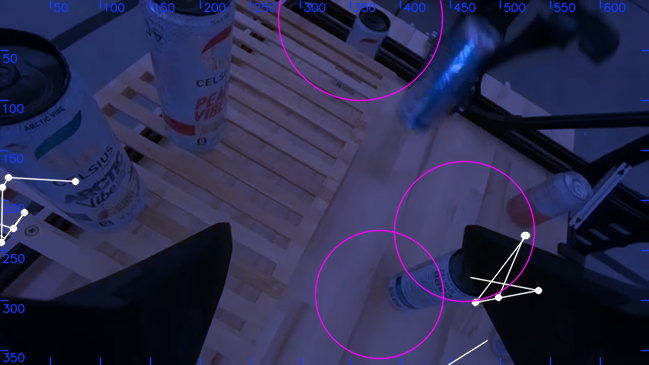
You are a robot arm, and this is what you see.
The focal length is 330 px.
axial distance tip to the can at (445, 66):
12.3 inches
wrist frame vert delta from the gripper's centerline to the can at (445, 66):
2.2 inches up
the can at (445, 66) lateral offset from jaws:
5.0 inches to the right
